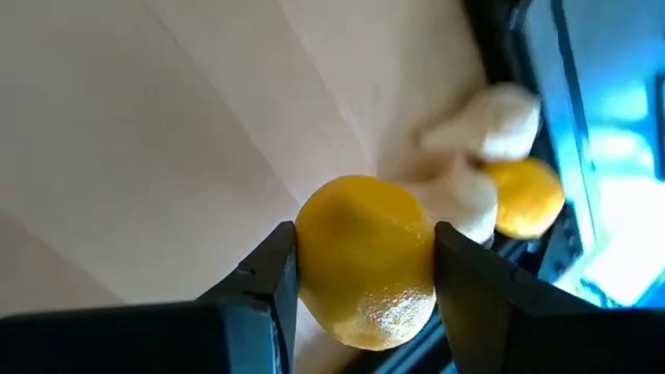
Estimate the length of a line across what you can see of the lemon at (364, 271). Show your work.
True size ≈ 5.1 cm
Edges: (363, 176), (366, 348)
Size in the image = √((366 − 363)² + (348 − 176)²) = 172 px
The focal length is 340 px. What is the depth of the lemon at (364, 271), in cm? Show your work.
Depth = focal length × true size / size in the image = 340 × 5.1 / 172 = 10.1 cm
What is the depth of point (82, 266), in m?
0.15
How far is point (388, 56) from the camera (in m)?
0.19
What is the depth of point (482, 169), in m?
0.21
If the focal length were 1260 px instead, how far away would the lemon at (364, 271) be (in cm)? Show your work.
Depth = focal length × true size / size in the image = 1260 × 5.1 / 172 = 37.4 cm
